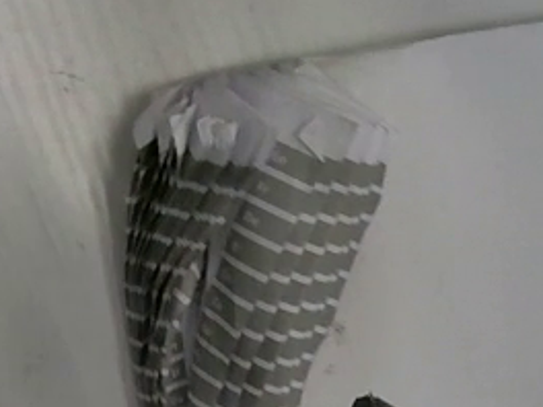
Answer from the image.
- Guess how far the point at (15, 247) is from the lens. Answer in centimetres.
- I'd say 18.9 cm.
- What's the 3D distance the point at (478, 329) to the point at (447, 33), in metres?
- Best guess: 0.089 m.
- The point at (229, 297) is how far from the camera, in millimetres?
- It's roughly 194 mm from the lens.
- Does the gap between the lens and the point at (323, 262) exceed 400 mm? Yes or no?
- No
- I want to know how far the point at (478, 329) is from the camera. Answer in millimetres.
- Roughly 256 mm from the viewpoint.
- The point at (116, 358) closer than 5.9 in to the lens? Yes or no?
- No
